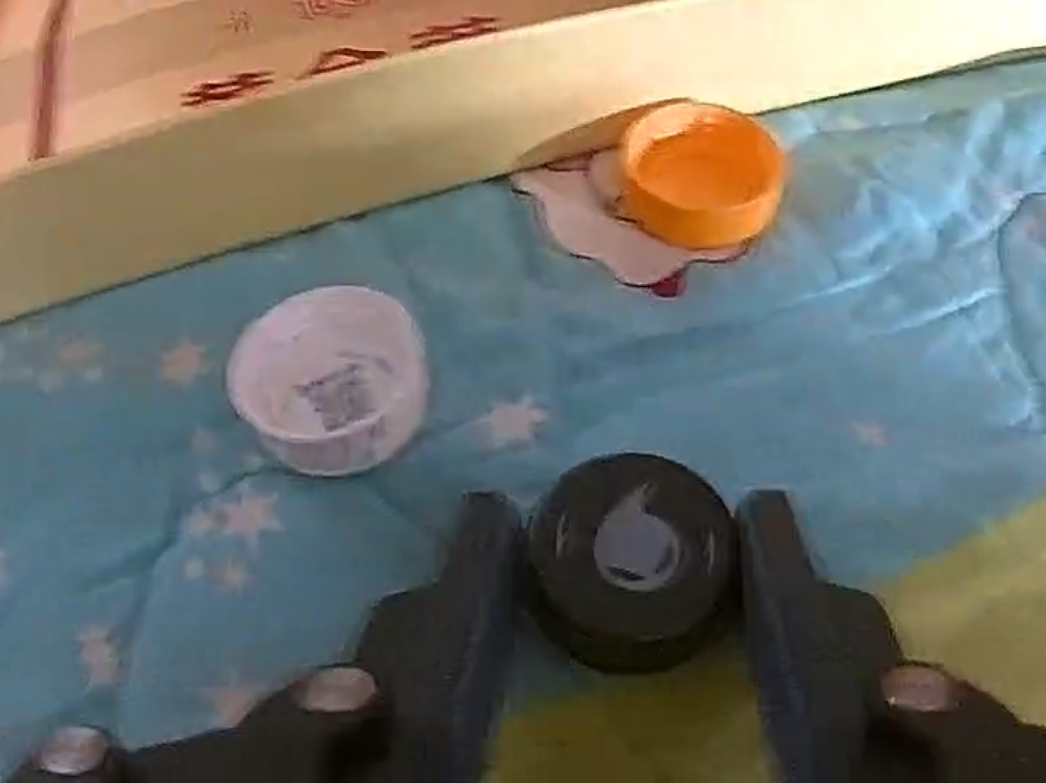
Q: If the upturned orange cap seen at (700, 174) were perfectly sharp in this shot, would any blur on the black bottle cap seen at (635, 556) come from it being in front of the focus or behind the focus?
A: In front of the focus
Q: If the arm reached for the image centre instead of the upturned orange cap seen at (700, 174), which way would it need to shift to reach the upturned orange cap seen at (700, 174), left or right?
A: Right
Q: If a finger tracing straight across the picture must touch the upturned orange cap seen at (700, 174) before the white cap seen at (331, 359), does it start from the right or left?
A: Right
